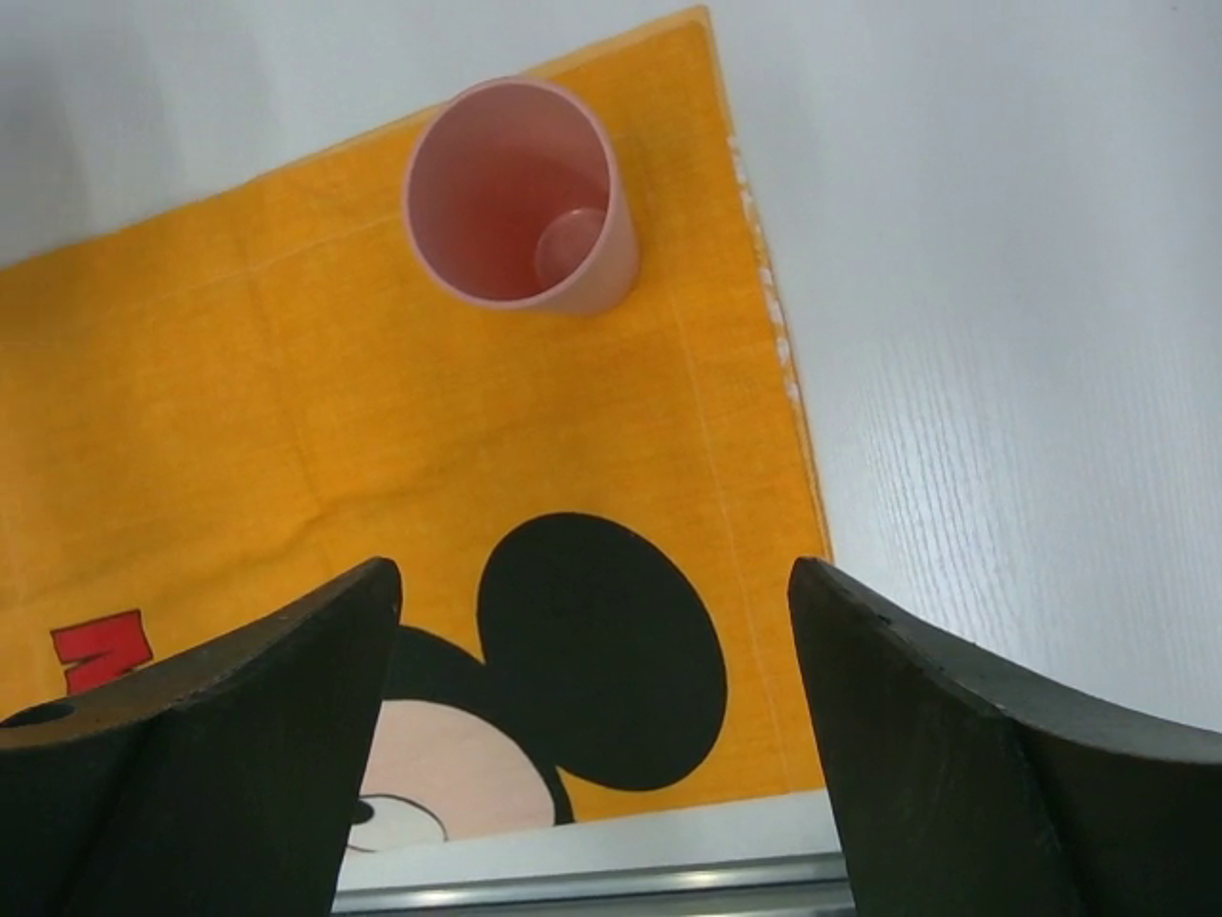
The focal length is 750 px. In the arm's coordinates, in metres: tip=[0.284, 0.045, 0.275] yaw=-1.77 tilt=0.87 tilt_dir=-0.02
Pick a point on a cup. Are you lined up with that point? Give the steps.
Cup: pixel (520, 191)
Spot straight below the gripper: (701, 492)
Gap right in the picture ≈ -0.085 m
Gap up in the picture ≈ 0.149 m
Picture right, in the arm's axes = (cos(yaw), sin(yaw)) = (cos(-1.77), sin(-1.77)) = (-0.198, -0.980)
Picture up, in the arm's axes = (-sin(yaw), cos(yaw)) = (0.980, -0.198)
Move = gap right × picture right + gap up × picture up = -0.085 × (-0.198, -0.980) + 0.149 × (0.980, -0.198) = (0.163, 0.054) m
Goal = tip + move = (0.284, 0.045) + (0.163, 0.054) = (0.447, 0.099) m
Length of the move = √(0.163² + 0.054²) = 0.172 m
Lined up (within 0.02 m)? 0.172 ≥ 0.02, so no
